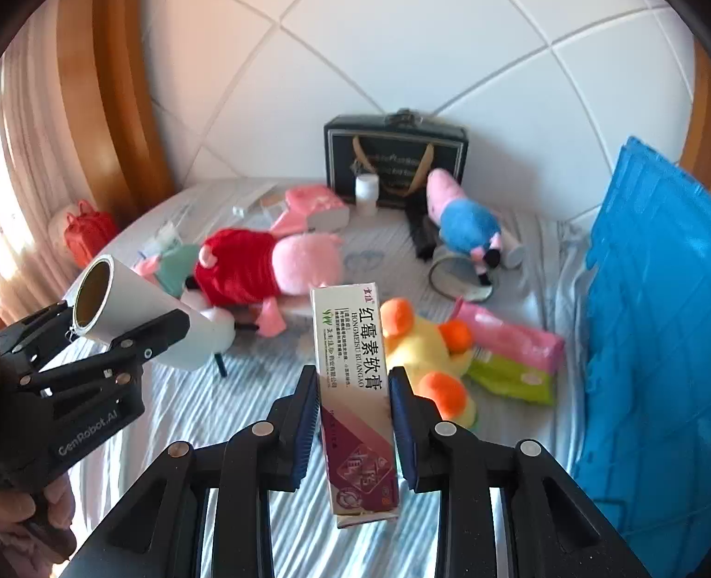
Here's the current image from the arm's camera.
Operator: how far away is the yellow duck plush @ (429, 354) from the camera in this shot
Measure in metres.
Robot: Around 0.259 metres.
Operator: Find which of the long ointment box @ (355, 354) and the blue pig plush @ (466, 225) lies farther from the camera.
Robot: Looks like the blue pig plush.
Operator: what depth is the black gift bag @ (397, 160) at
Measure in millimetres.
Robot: 508 millimetres or so.
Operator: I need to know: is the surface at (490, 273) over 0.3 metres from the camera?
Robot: yep
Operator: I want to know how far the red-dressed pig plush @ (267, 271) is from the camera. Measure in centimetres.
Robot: About 33.3 centimetres from the camera.
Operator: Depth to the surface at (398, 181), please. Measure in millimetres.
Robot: I'd say 540 millimetres.
